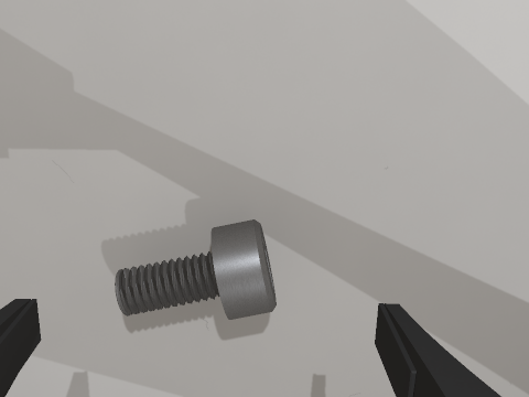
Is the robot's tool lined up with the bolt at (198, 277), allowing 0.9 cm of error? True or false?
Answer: False
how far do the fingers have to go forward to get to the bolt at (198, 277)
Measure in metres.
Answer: 0.063 m from the fingertips.
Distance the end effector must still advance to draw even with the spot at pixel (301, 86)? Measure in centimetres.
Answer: Roughly 8.9 cm.
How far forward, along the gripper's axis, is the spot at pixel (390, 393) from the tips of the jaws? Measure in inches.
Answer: I'd say 3.6 in.
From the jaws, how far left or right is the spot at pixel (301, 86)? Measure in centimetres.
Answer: Probably 3.2 cm to the right.
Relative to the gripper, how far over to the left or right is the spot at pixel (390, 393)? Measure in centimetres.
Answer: It comes to 7.9 cm to the right.
